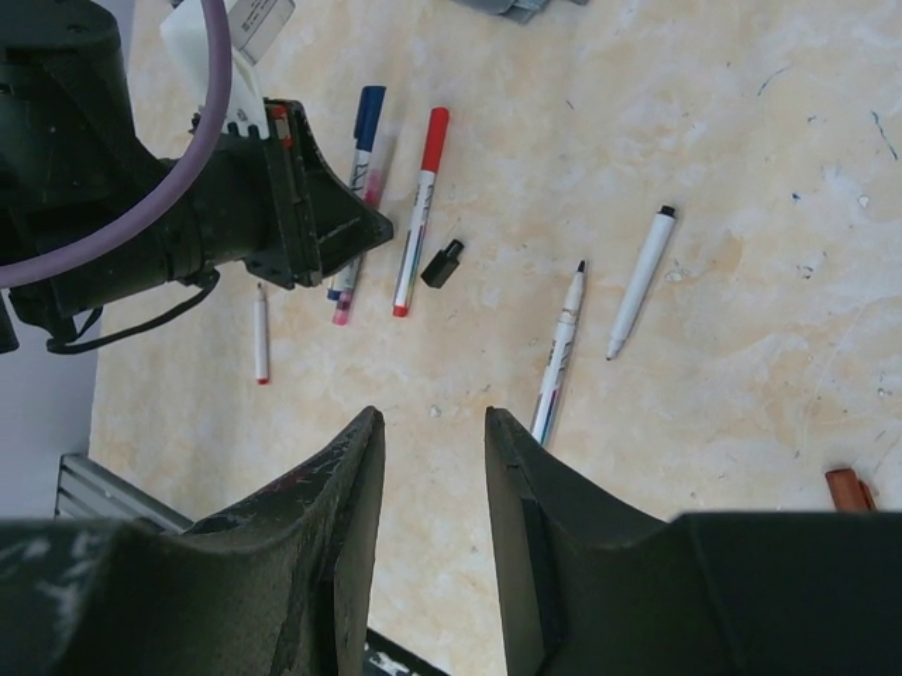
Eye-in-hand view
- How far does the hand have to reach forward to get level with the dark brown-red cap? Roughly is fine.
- Estimated 2 cm.
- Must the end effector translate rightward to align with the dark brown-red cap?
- yes
